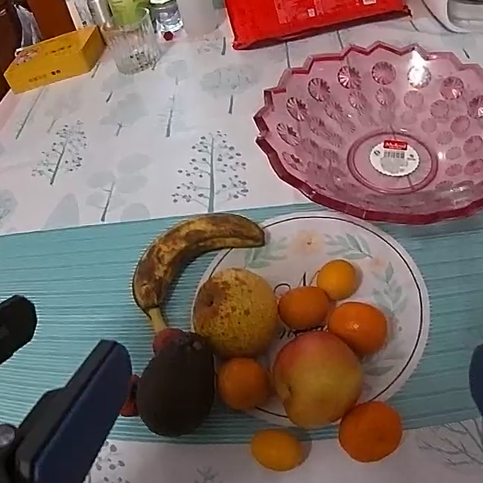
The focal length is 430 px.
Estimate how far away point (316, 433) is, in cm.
29.8
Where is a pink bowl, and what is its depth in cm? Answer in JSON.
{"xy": [411, 134], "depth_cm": 48.1}
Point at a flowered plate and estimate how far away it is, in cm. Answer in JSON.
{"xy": [300, 240], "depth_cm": 40.8}
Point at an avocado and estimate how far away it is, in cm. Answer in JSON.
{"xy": [178, 381], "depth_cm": 27.6}
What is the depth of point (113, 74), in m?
0.644
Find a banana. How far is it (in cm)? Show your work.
Location: (202, 234)
Edges: (136, 303), (240, 216)
Size in the image = sqrt((240 - 136)^2 + (303 - 216)^2) = 136 px
Real size ≈ 12.4 cm
Distance from the camera = focal length * real size / size in the image = 430 * 12.4 / 136 = 39.2 cm
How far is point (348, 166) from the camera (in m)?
0.459
